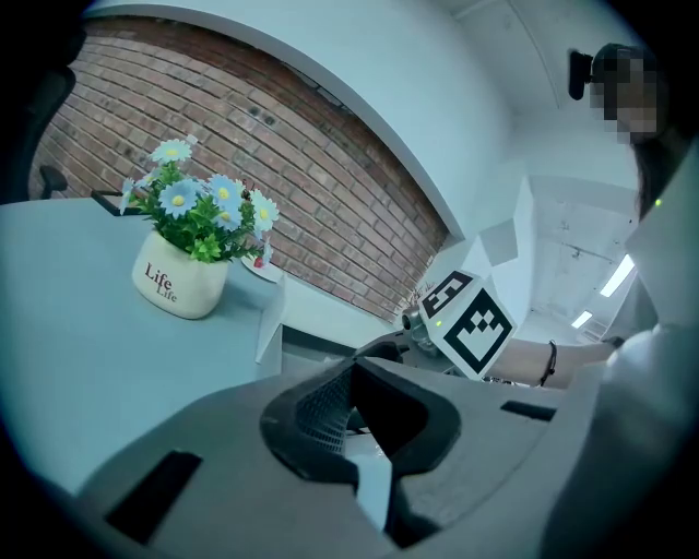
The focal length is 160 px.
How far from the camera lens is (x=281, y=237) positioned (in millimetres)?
584

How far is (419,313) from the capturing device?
0.540 feet

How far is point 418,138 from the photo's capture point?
1.742 ft

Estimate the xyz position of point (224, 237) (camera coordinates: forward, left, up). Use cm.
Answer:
(15.4, 14.0, 4.5)

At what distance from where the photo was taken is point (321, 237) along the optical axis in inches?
25.57

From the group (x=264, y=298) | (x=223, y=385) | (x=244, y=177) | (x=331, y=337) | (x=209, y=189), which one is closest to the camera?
(x=209, y=189)

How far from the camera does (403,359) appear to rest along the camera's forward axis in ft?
0.505

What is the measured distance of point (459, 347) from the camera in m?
0.107

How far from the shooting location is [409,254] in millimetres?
877

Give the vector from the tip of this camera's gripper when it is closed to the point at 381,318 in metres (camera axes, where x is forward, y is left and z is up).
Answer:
(0.835, -0.174, -0.182)

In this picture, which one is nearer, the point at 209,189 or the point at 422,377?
the point at 422,377

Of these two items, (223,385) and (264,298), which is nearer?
(223,385)

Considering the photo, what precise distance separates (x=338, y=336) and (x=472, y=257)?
98.1 cm

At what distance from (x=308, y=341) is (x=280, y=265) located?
0.478m

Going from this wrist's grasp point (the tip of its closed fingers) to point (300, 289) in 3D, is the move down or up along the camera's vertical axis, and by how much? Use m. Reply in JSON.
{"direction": "up", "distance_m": 0.033}

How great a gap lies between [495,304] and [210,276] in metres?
0.286

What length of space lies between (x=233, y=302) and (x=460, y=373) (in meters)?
0.324

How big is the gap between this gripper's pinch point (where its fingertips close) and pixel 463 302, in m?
0.085

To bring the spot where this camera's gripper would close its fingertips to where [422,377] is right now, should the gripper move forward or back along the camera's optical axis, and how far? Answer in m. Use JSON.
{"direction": "back", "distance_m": 0.039}

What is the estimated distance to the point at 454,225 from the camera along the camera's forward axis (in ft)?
2.655

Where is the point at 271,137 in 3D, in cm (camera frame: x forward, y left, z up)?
(44.6, 28.1, 50.2)

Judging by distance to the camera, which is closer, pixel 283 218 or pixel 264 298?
pixel 264 298

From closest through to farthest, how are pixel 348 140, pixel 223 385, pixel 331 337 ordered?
pixel 223 385, pixel 331 337, pixel 348 140

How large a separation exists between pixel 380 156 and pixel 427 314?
755mm

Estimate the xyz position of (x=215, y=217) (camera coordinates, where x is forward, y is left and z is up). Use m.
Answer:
(0.126, 0.128, 0.057)

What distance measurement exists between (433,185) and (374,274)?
0.508 metres

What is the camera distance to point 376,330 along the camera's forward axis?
334 millimetres
